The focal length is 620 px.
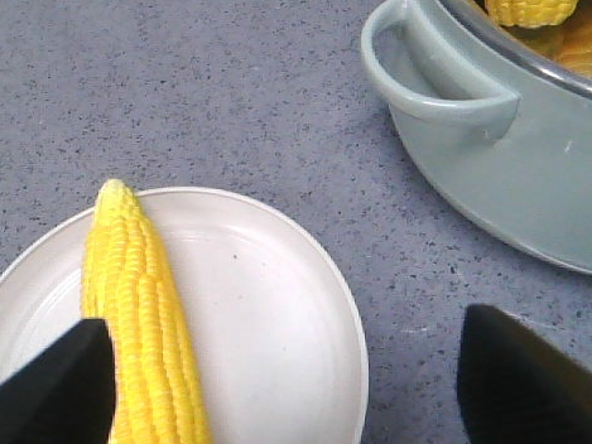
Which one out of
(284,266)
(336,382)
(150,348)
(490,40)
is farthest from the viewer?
(284,266)

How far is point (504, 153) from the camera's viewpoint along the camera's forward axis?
26.0 centimetres

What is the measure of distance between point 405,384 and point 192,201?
143mm

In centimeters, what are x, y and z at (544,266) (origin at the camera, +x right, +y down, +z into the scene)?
(12.8, 2.3, 32.7)

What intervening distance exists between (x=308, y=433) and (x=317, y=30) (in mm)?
267

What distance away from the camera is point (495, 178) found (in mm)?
275

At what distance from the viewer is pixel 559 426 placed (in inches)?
3.37

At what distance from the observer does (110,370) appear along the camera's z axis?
118 millimetres

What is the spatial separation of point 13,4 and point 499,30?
1.254ft

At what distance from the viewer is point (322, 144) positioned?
1.239ft

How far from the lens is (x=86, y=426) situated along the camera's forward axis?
10.5 centimetres

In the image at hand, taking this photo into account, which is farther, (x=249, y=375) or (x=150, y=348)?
(x=249, y=375)

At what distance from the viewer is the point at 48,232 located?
1.078 feet

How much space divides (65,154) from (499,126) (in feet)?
0.873

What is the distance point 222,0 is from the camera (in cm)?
45.1

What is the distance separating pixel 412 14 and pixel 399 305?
144 millimetres

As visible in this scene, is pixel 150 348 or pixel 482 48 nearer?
pixel 482 48

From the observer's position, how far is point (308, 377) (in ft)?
0.978

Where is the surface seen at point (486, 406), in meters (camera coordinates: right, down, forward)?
(0.033, 0.032, 0.110)

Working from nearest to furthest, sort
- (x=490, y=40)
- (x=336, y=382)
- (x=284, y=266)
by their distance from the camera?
(x=490, y=40) → (x=336, y=382) → (x=284, y=266)

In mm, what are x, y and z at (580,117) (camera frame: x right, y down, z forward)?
(101, -37, 224)

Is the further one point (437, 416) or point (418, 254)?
point (418, 254)

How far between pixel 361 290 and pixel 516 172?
0.104m
